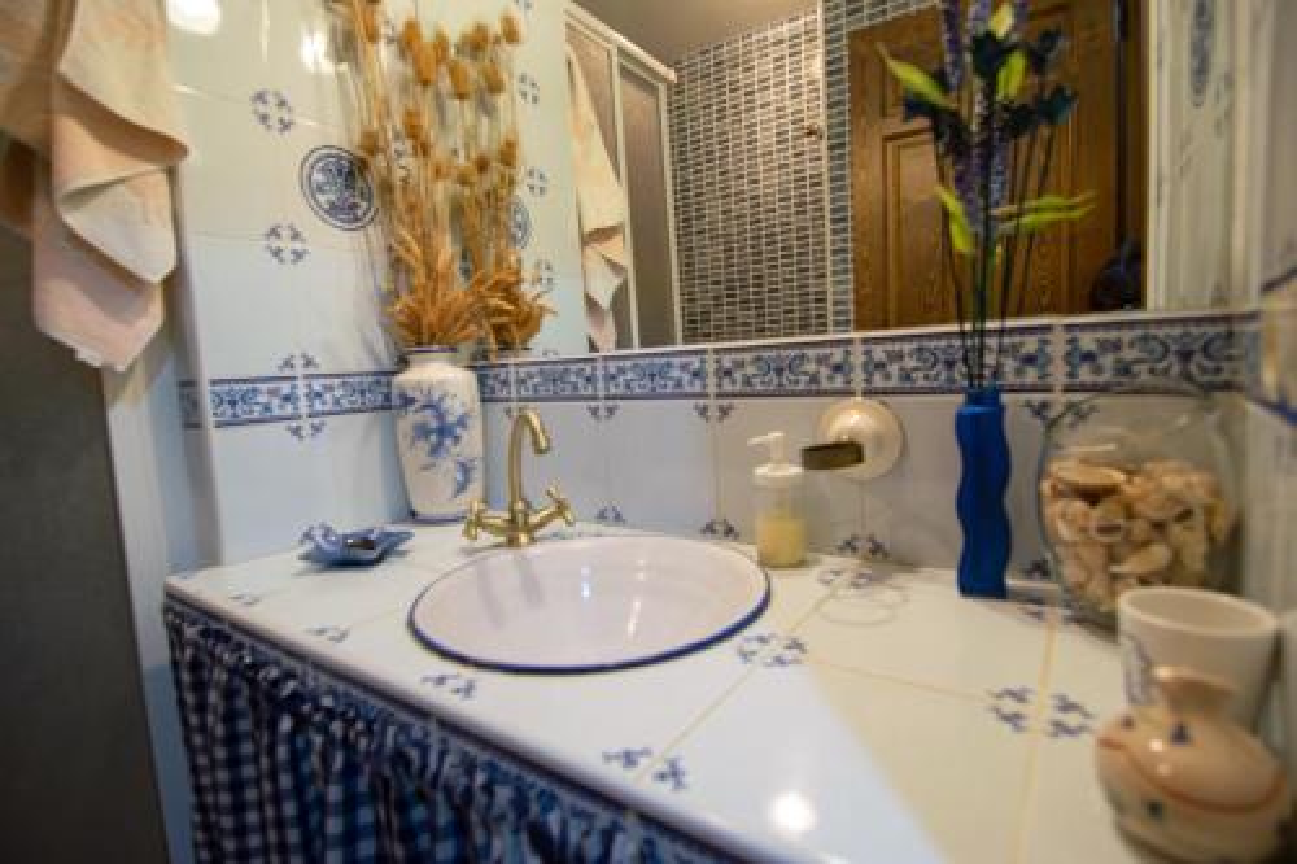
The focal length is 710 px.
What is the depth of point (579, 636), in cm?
84.4
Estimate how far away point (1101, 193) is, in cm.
72.6
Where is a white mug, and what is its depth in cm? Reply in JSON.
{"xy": [1197, 642], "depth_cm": 40.5}
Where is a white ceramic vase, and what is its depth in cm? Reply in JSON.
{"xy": [439, 434], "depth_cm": 107.2}
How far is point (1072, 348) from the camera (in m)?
0.68
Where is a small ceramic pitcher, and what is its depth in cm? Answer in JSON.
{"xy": [1191, 774], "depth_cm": 36.0}
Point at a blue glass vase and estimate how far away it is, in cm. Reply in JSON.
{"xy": [984, 494], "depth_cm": 66.9}
